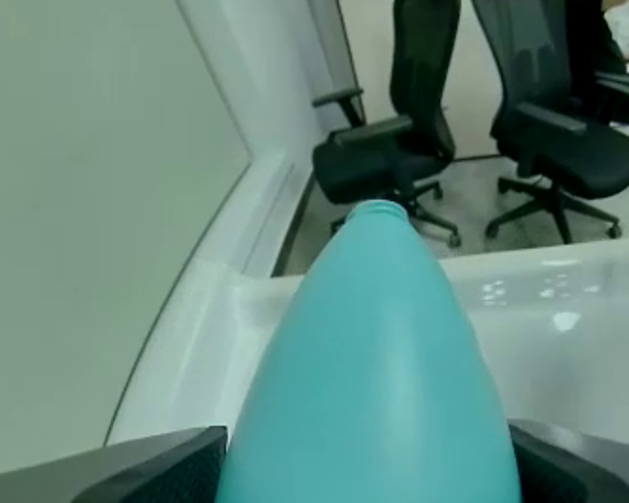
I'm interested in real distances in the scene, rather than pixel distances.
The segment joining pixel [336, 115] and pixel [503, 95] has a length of one hundred sixty-four centimetres.
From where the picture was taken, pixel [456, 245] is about one hundred thirty-four centimetres away.
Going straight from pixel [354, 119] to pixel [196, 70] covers eighty-five centimetres.
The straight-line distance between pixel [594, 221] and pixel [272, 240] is one hundred seventy-three centimetres.
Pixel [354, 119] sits one hundred forty-two centimetres from the camera.
